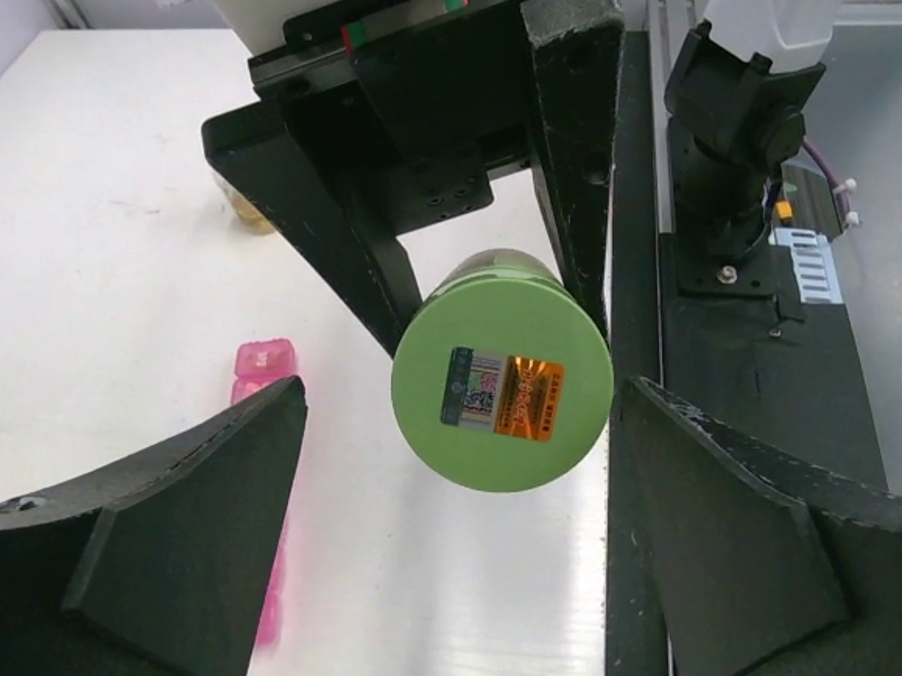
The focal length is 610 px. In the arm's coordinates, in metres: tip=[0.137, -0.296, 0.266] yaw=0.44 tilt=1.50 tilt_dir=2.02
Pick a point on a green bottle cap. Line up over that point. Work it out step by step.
Green bottle cap: pixel (503, 369)
Going straight down, the gripper lands at: (460, 391)
Offset right in the picture: about 0.010 m
Offset up in the picture: about -0.002 m
Picture right, in the arm's axes = (cos(yaw), sin(yaw)) = (cos(0.44), sin(0.44)) = (0.905, 0.426)
Picture up, in the arm's axes = (-sin(yaw), cos(yaw)) = (-0.426, 0.905)
Move = offset right * picture right + offset up * picture up = 0.010 * (0.905, 0.426) + (-0.002) * (-0.426, 0.905) = (0.010, 0.002) m
Target = tip + move = (0.137, -0.296) + (0.010, 0.002) = (0.147, -0.294) m
Length of the move = sqrt(0.010^2 + 0.002^2) = 0.010 m
Lined up to begin with (within 0.02 m)? 0.010 < 0.02, so yes
